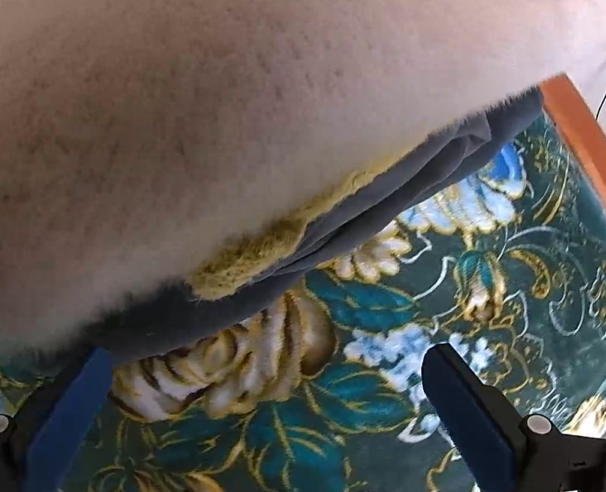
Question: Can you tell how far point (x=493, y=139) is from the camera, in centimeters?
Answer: About 27.1 centimeters

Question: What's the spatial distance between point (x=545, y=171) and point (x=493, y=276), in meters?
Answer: About 0.184 meters

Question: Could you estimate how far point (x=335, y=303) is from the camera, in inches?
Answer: About 11.8 inches

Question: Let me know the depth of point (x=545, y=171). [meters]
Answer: About 0.398 meters

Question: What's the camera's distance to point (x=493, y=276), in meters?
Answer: About 0.342 meters

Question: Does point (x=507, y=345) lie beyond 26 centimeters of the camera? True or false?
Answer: True

